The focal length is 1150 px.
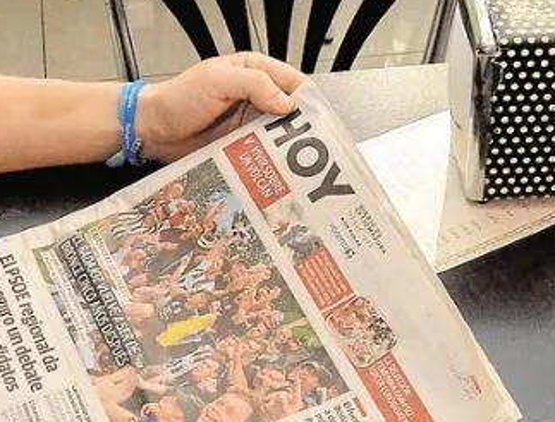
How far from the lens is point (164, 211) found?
2.99 feet

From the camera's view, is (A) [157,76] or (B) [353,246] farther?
(A) [157,76]

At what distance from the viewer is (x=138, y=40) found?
2327 mm

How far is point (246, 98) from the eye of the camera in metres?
0.95

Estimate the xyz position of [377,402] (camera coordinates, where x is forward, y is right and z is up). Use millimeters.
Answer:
(785, 68, -131)

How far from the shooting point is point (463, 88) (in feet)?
3.03

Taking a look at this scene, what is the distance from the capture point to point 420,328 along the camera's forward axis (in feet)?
2.67

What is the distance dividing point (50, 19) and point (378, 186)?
1654 millimetres

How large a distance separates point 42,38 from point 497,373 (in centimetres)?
173

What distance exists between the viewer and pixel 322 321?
829mm

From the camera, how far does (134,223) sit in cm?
91

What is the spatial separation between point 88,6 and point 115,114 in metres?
1.50

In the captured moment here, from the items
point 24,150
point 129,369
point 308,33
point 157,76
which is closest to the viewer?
point 129,369

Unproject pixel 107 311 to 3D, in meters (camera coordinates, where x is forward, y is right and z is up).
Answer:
(0.85, -0.13, -0.07)

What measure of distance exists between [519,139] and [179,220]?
270 millimetres

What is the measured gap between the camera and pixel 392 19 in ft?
7.82

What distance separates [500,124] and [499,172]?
0.04m

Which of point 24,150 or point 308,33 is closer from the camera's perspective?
point 24,150

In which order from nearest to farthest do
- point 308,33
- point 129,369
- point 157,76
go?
point 129,369
point 308,33
point 157,76

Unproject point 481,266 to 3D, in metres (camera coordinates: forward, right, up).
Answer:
(0.89, 0.15, -0.04)

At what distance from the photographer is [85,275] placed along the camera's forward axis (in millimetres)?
872

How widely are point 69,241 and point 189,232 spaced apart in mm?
95

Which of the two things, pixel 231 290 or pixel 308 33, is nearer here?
pixel 231 290
